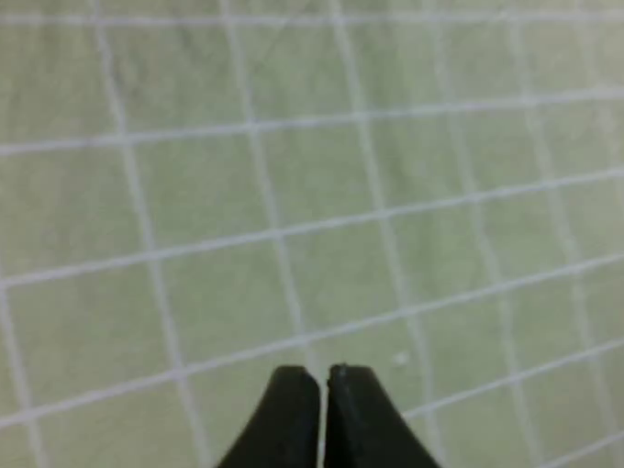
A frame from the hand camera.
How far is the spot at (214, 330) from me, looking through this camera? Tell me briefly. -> 0.277 metres.
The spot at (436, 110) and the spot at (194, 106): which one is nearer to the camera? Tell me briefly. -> The spot at (194, 106).
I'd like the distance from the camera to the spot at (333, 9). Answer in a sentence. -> I'd say 0.317 metres.
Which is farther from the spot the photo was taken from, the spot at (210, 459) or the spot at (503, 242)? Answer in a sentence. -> The more distant is the spot at (503, 242).
